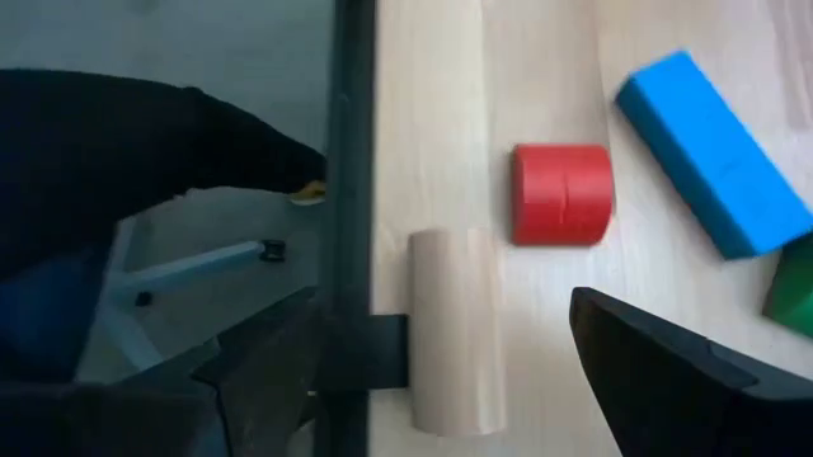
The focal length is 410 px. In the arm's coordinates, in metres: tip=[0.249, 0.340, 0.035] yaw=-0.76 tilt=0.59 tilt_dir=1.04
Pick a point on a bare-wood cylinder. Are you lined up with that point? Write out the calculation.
Bare-wood cylinder: at (452, 331)
Spot straight below the gripper: (451, 302)
Gap right in the image ≈ 0.000 m
Gap up in the image ≈ -0.009 m
Image right, in the arm's axes = (cos(yaw), sin(yaw)) = (cos(-0.76), sin(-0.76)) = (0.725, -0.689)
Image up, in the arm's axes = (-sin(yaw), cos(yaw)) = (0.689, 0.725)
Move = gap right × image right + gap up × image up = 0.000 × (0.725, -0.689) + (-0.009) × (0.689, 0.725) = (-0.006, -0.007) m
Goal = tip + move = (0.249, 0.340) + (-0.006, -0.007) = (0.243, 0.333) m
Length of the move = √((-0.006)² + (-0.007)²) = 0.009 m
Lined up (within 0.02 m)? 0.009 < 0.02, so yes
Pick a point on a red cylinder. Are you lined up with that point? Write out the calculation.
Red cylinder: at (563, 192)
Spot straight below the gripper: (451, 302)
Gap right in the image ≈ 0.037 m
Gap up in the image ≈ 0.035 m
Image right, in the arm's axes = (cos(yaw), sin(yaw)) = (cos(-0.76), sin(-0.76)) = (0.725, -0.689)
Image up, in the arm's axes = (-sin(yaw), cos(yaw)) = (0.689, 0.725)
Move = gap right × image right + gap up × image up = 0.037 × (0.725, -0.689) + 0.035 × (0.689, 0.725) = (0.051, 0.000) m
Goal = tip + move = (0.249, 0.340) + (0.051, 0.000) = (0.300, 0.340) m
Length of the move = √(0.051² + 0.000²) = 0.051 m
Lined up (within 0.02 m)? 0.051 ≥ 0.02, so no
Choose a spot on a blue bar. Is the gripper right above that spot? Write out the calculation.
Blue bar: at (712, 151)
Spot straight below the gripper: (451, 302)
Gap right in the image ≈ 0.088 m
Gap up in the image ≈ 0.049 m
Image right, in the arm's axes = (cos(yaw), sin(yaw)) = (cos(-0.76), sin(-0.76)) = (0.725, -0.689)
Image up, in the arm's axes = (-sin(yaw), cos(yaw)) = (0.689, 0.725)
Move = gap right × image right + gap up × image up = 0.088 × (0.725, -0.689) + 0.049 × (0.689, 0.725) = (0.098, -0.025) m
Goal = tip + move = (0.249, 0.340) + (0.098, -0.025) = (0.347, 0.315) m
Length of the move = √(0.098² + (-0.025)²) = 0.101 m
Lined up (within 0.02 m)? 0.101 ≥ 0.02, so no
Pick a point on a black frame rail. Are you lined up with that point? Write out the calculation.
Black frame rail: at (349, 191)
Spot straight below the gripper: (451, 302)
Gap right in the image ≈ -0.039 m
Gap up in the image ≈ 0.043 m
Image right, in the arm's axes = (cos(yaw), sin(yaw)) = (cos(-0.76), sin(-0.76)) = (0.725, -0.689)
Image up, in the arm's axes = (-sin(yaw), cos(yaw)) = (0.689, 0.725)
Move = gap right × image right + gap up × image up = -0.039 × (0.725, -0.689) + 0.043 × (0.689, 0.725) = (0.001, 0.058) m
Goal = tip + move = (0.249, 0.340) + (0.001, 0.058) = (0.250, 0.398) m
Length of the move = √(0.001² + 0.058²) = 0.058 m
Lined up (within 0.02 m)? 0.058 ≥ 0.02, so no
